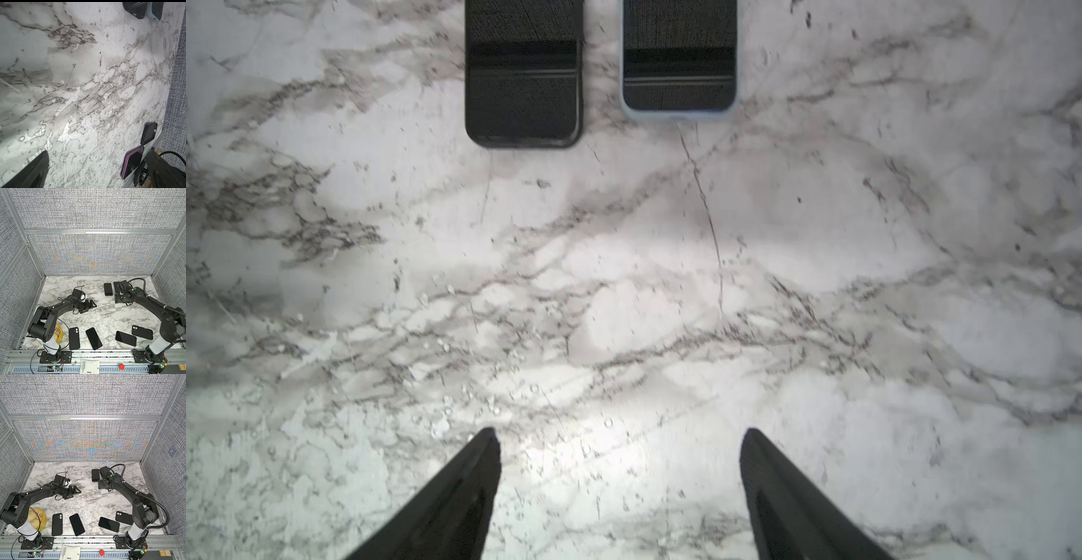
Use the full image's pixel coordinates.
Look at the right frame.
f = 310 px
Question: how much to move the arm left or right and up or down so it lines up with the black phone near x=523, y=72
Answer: It needs 5.8 cm to the left and 10.2 cm up.

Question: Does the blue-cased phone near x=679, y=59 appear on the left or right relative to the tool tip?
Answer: Right, judging by the image.

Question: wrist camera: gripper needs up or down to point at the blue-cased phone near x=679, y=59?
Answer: Go up to aim at the blue-cased phone near x=679, y=59.

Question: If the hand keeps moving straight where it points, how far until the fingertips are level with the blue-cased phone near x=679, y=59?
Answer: About 16.3 cm, forward only.

